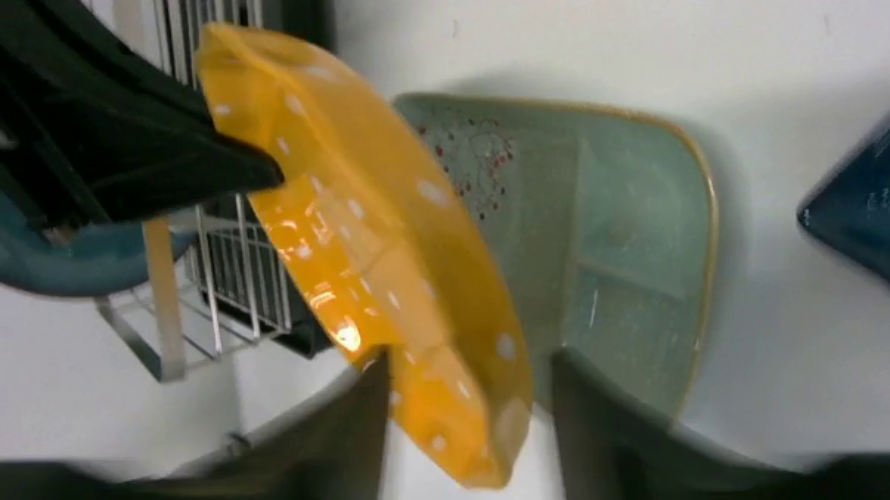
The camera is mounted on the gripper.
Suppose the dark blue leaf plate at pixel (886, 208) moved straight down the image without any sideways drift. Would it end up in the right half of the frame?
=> yes
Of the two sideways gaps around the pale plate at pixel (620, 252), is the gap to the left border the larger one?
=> yes
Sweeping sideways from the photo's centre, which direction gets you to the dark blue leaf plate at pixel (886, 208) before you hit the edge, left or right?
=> right
